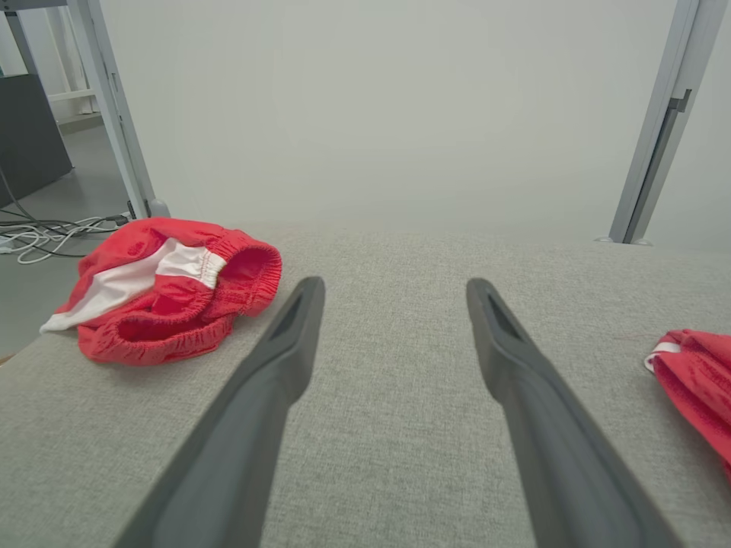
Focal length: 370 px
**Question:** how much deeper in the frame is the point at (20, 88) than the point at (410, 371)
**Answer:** 134.8 centimeters.

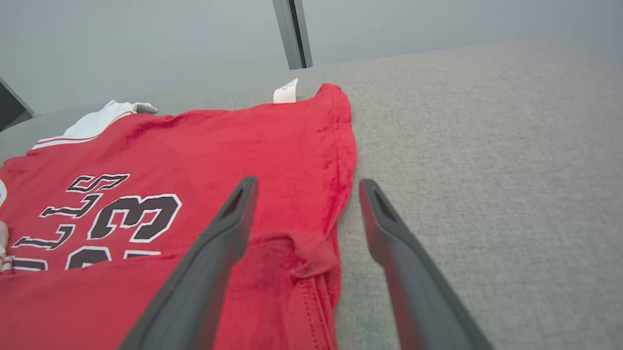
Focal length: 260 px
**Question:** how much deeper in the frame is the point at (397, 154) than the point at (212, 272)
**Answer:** 13.7 centimeters.

